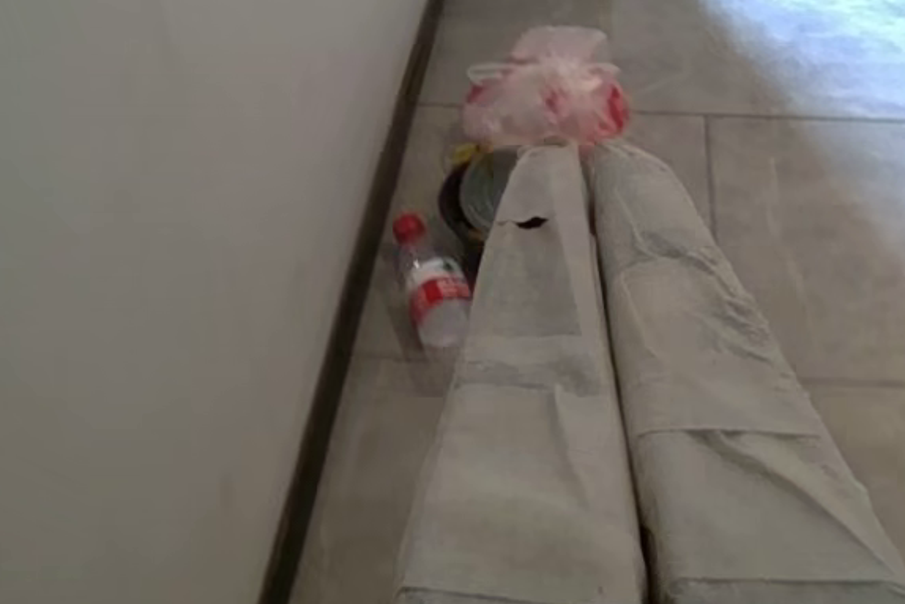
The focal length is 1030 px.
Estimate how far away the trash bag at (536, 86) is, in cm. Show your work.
Actual size ~ 17.0 cm
Edge pixels: (470, 91), (618, 82)
Size in pixels = sqrt((618 - 470)**2 + (91 - 82)**2) = 148 px
Distance from the camera = focal length * actual size / size in pixels = 1030 * 17.0 / 148 = 118.3 cm
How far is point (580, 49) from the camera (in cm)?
120.9
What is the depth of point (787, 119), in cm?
125.6
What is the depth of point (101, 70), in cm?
50.0
